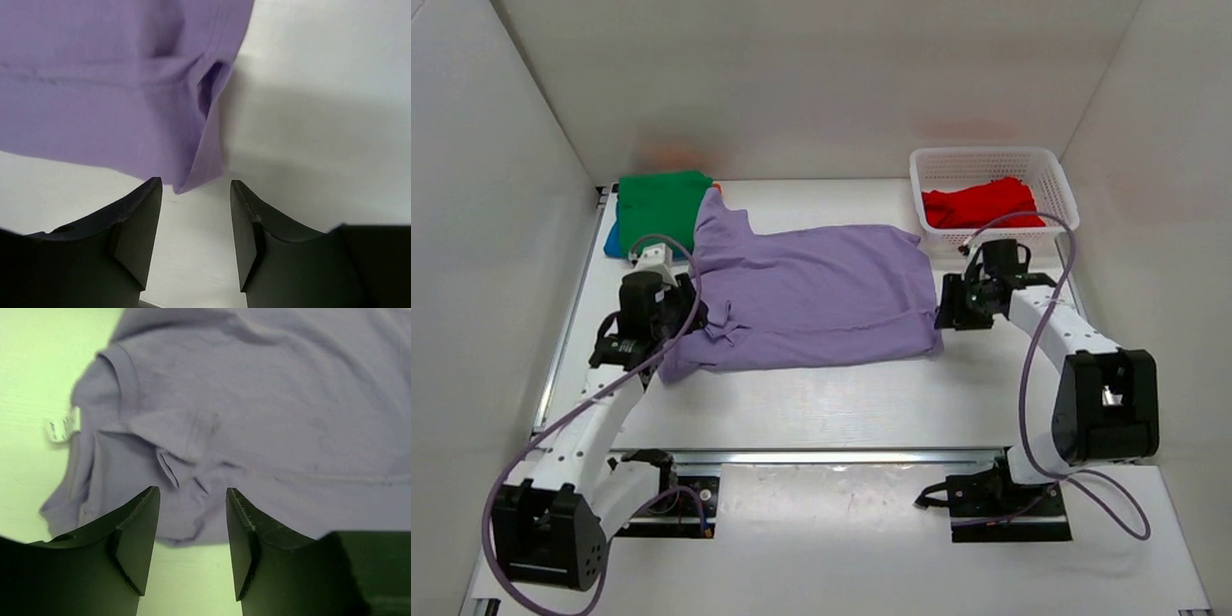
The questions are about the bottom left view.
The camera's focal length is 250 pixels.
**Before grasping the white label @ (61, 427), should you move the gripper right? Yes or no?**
no

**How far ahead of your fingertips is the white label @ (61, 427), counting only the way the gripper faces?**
10.6 cm

